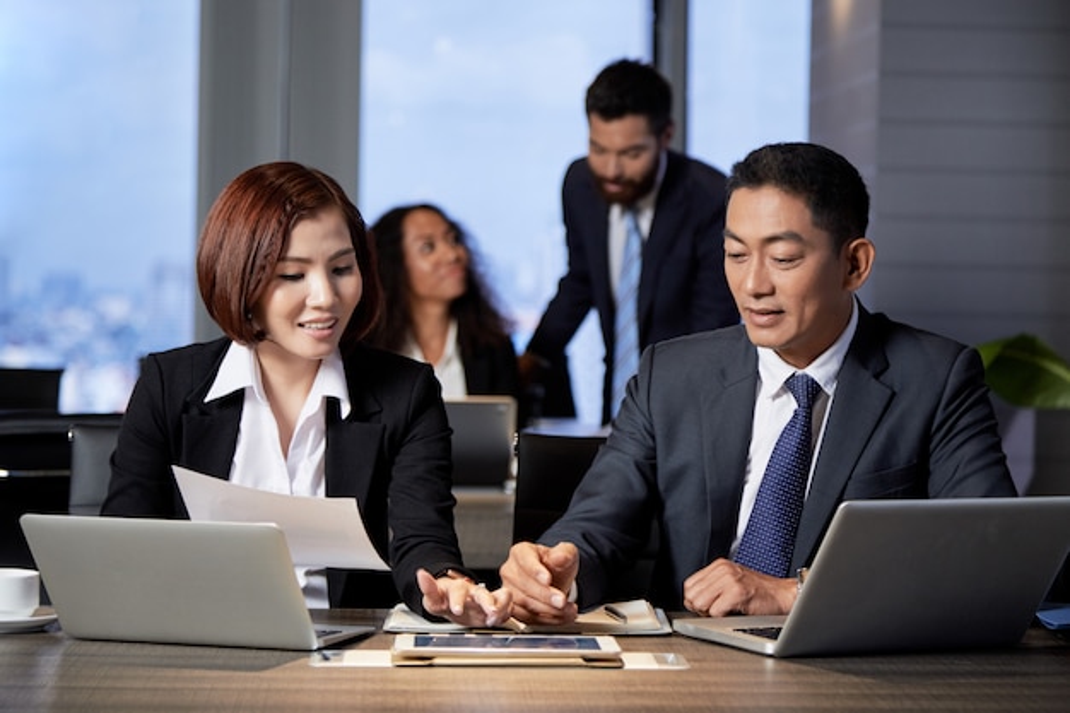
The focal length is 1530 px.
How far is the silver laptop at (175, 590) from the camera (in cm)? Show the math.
Opposite edges: (57, 617), (373, 630)
Actual size ≈ 34.7 cm
Size in pixels = √((373 − 57)² + (630 − 617)²) = 316 px
Depth = focal length × actual size ÷ size in pixels = 1530 × 34.7 ÷ 316 = 168.0 cm
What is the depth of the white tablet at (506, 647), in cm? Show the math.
Opposite edges: (391, 648), (621, 648)
Actual size ≈ 25.7 cm
Size in pixels = 621 − 391 = 230 px
Depth = focal length × actual size ÷ size in pixels = 1530 × 25.7 ÷ 230 = 171.0 cm
